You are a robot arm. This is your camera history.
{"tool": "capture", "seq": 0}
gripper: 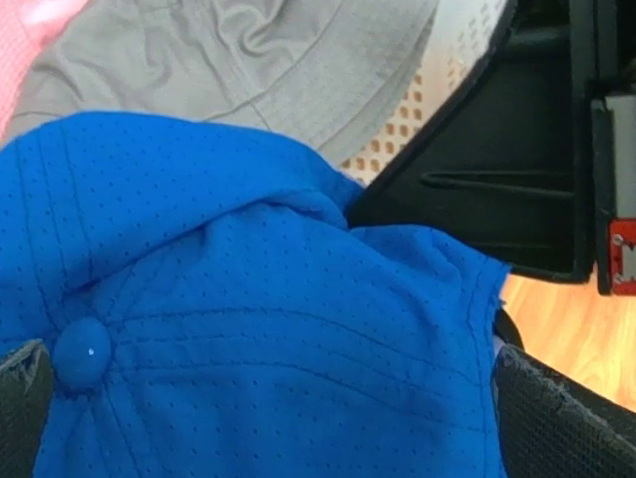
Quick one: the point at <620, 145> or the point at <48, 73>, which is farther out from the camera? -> Probably the point at <48, 73>.
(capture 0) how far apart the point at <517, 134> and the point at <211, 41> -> Straight line: 30.5 cm.
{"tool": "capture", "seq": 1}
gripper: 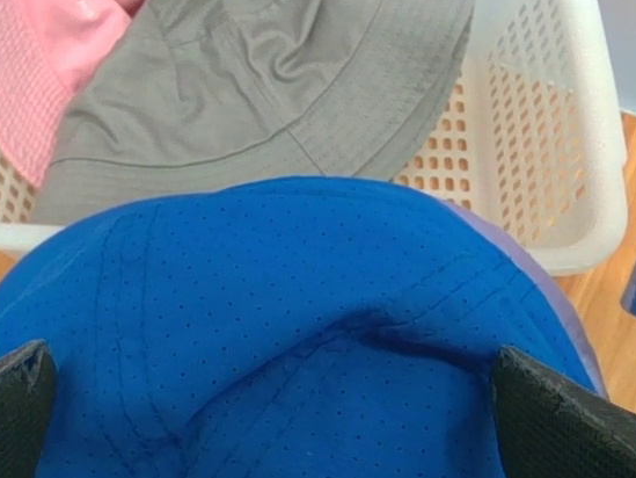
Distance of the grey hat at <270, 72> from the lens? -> It's about 46.6 cm away.
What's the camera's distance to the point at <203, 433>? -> It's roughly 14.4 cm from the lens.
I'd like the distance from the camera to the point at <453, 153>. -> Its depth is about 49.5 cm.
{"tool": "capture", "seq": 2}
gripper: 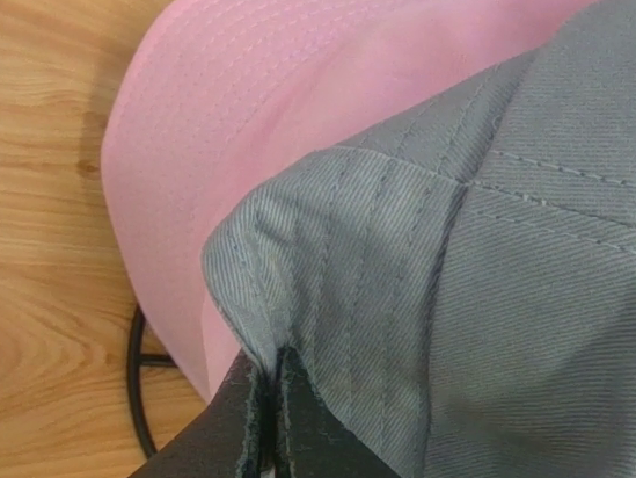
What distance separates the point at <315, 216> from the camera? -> Maybe 14.2 cm.
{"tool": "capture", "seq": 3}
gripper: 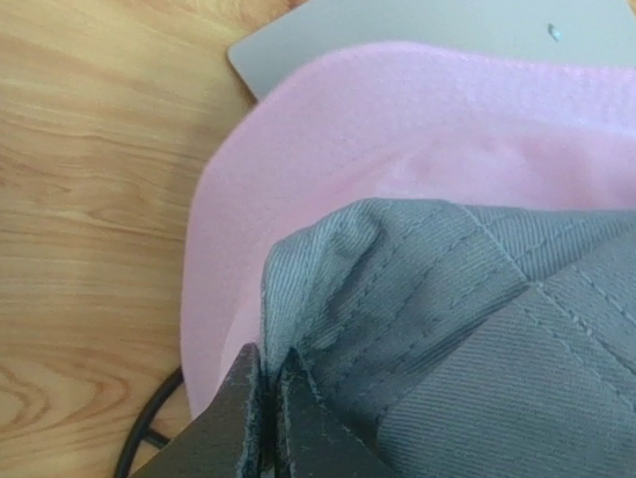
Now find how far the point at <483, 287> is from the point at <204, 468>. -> Somewhere around 7.1 cm.
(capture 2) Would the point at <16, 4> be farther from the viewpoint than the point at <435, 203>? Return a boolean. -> True
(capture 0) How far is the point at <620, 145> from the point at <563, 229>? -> It's about 3.8 cm.
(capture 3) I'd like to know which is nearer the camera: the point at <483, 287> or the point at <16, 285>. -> That would be the point at <483, 287>.
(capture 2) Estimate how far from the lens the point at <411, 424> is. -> It's about 14.1 cm away.
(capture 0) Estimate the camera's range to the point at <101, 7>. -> It's about 43.8 cm away.
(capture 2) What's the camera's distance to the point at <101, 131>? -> Depth: 29.6 cm.
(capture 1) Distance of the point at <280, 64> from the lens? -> 46.4 cm, roughly.
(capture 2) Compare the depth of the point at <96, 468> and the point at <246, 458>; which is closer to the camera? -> The nearer one is the point at <246, 458>.
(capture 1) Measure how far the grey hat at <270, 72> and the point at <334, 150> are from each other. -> About 6.3 cm.
